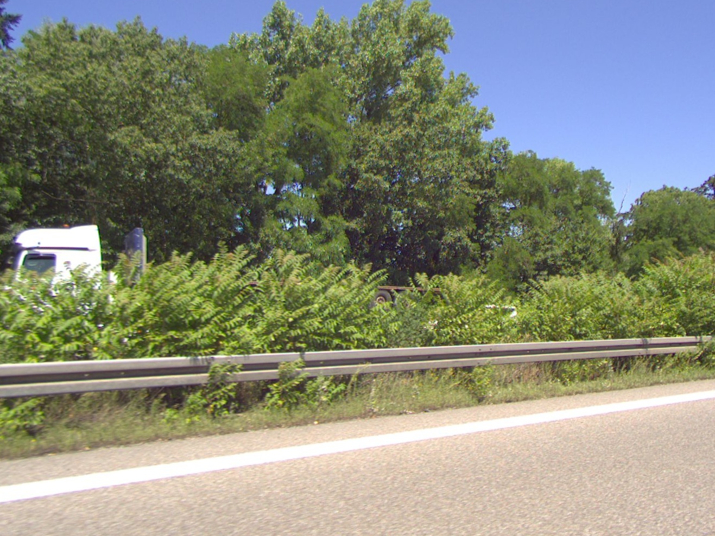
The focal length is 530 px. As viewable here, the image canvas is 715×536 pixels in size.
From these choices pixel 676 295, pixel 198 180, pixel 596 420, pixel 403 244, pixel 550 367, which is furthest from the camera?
pixel 403 244

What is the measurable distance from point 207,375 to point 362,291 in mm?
2556

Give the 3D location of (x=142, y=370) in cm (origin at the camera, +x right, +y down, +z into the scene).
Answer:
(-229, 105, 564)

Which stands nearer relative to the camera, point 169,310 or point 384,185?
point 169,310

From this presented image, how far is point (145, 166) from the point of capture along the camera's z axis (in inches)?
1059

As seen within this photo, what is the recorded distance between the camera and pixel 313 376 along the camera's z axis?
6757 mm

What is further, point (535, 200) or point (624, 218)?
point (624, 218)

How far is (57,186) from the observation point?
3010 centimetres

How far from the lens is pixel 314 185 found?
37.5 m

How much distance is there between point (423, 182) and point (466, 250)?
5.96 m

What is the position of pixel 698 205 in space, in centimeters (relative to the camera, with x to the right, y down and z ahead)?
(3615, -634, 5696)

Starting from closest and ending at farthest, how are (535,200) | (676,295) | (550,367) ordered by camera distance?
(550,367)
(676,295)
(535,200)

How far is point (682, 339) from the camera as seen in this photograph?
1085 cm

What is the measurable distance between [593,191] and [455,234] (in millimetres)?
25653

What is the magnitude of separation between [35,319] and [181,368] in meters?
2.28

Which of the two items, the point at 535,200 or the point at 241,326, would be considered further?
the point at 535,200

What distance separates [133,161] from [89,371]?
23.4m

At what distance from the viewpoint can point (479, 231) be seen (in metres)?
43.2

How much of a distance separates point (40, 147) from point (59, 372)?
27.4 metres

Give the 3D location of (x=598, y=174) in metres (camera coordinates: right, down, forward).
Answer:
(25.05, -9.31, 56.13)

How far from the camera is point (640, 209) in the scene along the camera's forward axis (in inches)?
2362

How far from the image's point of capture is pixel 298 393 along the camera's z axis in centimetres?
638

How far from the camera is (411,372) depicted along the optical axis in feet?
24.9
